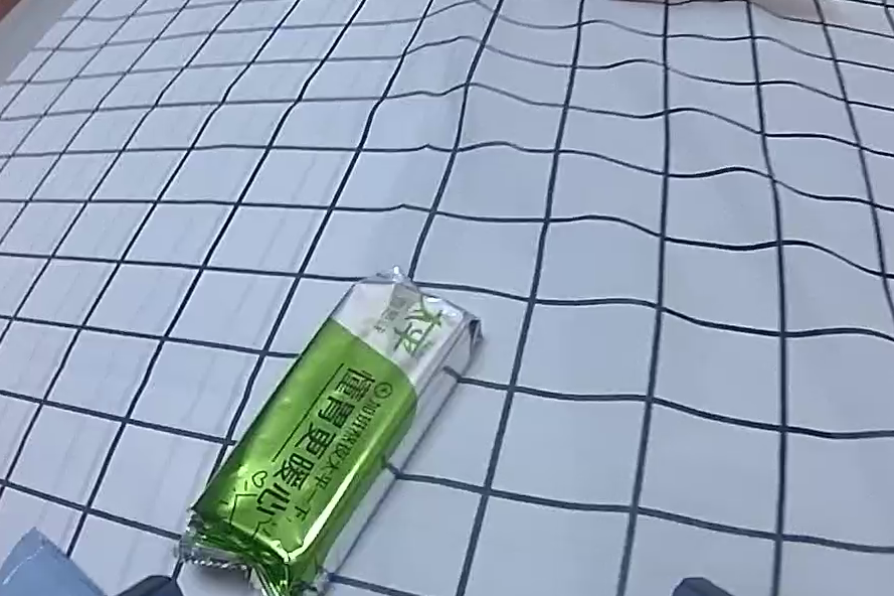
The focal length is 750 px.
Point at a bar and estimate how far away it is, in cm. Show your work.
Position in the image: (336, 445)
Edges: (242, 572), (423, 293)
Span in pixels = sqrt((423 - 242)**2 + (572 - 293)**2) = 333 px
Physical span ~ 11.0 cm
Distance from the camera = focal length * physical span / span in pixels = 750 * 11.0 / 333 = 24.8 cm
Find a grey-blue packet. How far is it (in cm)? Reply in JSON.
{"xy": [28, 595], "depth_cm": 22.6}
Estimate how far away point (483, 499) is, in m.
0.235
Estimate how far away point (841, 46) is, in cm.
32.7
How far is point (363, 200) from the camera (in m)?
0.313
